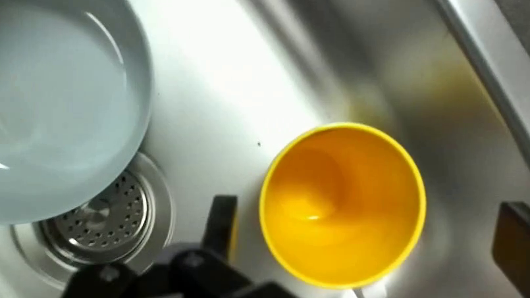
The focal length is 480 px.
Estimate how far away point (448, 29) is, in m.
0.246
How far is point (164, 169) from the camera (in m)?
0.367
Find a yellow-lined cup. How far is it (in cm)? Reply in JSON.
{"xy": [343, 197], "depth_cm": 37.2}
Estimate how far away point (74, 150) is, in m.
0.355
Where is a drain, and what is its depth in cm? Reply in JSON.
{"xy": [118, 228], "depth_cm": 36.7}
